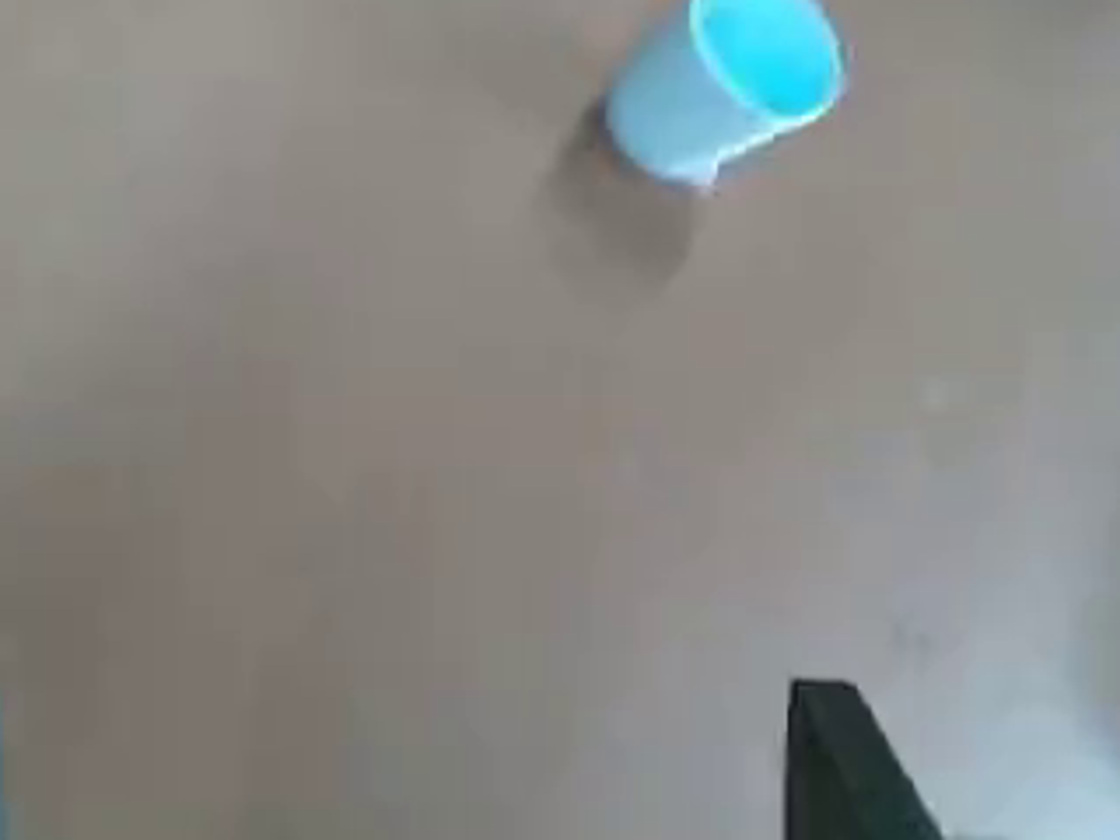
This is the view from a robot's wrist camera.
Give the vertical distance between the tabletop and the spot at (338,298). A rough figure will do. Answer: 0 millimetres.
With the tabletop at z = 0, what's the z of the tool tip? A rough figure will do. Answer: 302 millimetres.
